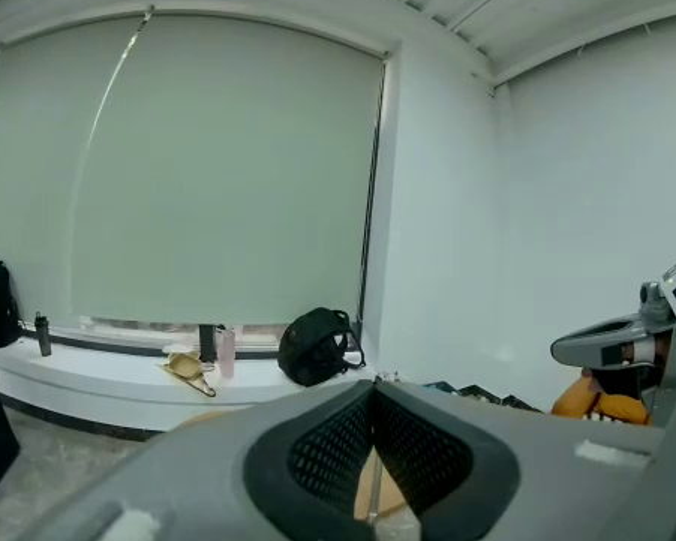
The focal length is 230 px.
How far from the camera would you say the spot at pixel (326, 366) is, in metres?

around 1.08 m

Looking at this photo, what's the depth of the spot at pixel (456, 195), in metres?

around 1.31 m

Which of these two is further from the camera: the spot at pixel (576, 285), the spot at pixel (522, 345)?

the spot at pixel (522, 345)

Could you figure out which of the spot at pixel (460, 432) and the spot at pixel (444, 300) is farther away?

the spot at pixel (444, 300)

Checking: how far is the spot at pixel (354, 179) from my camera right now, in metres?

around 1.34 m

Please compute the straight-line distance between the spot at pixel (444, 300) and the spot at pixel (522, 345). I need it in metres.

around 0.74 m

